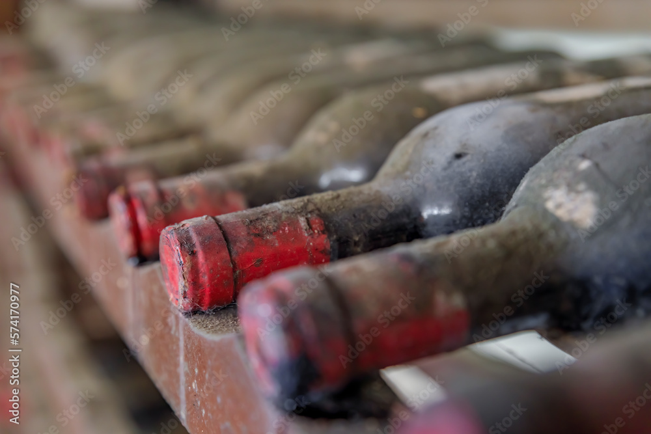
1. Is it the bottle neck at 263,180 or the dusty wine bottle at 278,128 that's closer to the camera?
bottle neck
